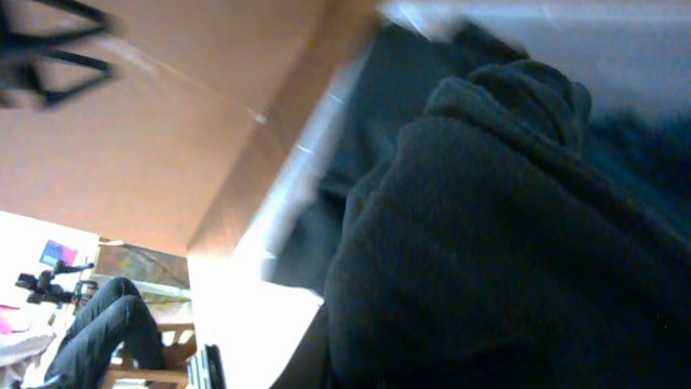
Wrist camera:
[request] How far is point 72,39 from where the picture was taken? A rough figure will do.
[reply] approx. 11 inches
[request] Which object, point 109,27 or point 106,341, has more distance to the camera?
[reply] point 106,341
[request] How far does point 114,259 lie from the point of view of this shot? A rough figure will do.
[reply] approx. 92 inches
[request] Estimate the camera's range to point 82,105. A rough figure will do.
[reply] approx. 25 inches
[request] Find the depth of point 98,184. A rough figure will do.
[reply] approx. 28 inches
